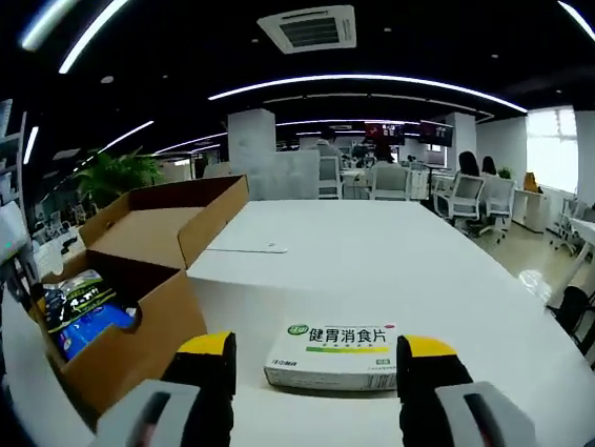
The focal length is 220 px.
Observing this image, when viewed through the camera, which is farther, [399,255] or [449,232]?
[449,232]

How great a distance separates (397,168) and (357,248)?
7.395ft

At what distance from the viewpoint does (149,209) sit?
0.351 meters

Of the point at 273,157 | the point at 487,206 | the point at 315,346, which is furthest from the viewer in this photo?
the point at 487,206

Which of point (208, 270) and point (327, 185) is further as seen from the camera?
point (327, 185)

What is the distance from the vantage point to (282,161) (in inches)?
44.09

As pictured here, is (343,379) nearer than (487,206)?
Yes

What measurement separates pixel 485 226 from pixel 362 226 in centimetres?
319.6

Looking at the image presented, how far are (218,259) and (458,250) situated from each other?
1.687 feet

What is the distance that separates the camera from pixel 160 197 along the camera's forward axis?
1.135 ft

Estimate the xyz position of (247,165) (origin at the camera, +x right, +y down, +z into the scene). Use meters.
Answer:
(-0.274, -0.319, 1.166)

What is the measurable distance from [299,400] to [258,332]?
3.92 inches

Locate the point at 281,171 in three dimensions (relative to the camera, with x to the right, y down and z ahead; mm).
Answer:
(-85, -268, 1126)

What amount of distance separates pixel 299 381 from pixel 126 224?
0.372 meters

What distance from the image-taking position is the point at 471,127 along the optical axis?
12.193ft

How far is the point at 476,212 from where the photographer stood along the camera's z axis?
2094 millimetres

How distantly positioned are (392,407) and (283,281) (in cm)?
24.4

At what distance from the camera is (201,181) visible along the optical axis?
0.316m

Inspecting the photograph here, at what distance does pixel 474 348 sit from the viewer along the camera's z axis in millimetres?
148

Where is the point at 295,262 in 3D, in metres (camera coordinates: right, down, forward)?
(-0.003, 0.071, 0.398)

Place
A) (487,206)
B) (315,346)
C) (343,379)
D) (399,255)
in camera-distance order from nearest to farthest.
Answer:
(343,379)
(315,346)
(399,255)
(487,206)

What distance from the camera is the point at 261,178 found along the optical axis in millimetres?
1155

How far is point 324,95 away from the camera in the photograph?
14.260 ft
